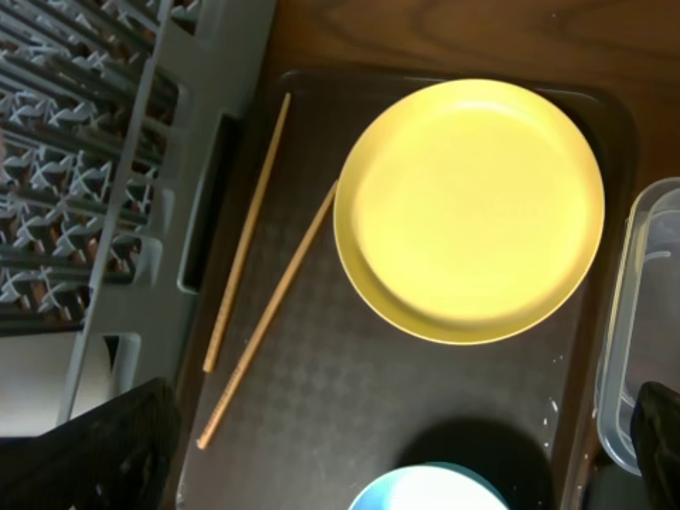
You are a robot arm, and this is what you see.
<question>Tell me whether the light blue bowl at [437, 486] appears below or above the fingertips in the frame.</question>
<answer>below</answer>
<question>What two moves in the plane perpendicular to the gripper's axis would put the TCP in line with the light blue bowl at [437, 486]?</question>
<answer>right by 2.4 cm; down by 19.4 cm</answer>
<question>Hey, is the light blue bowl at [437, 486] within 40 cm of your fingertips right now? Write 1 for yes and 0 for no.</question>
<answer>1</answer>
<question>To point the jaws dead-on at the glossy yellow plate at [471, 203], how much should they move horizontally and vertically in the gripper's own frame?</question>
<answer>right by 5.0 cm; down by 3.5 cm</answer>
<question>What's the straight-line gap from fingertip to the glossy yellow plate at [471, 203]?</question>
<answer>25.6 cm</answer>
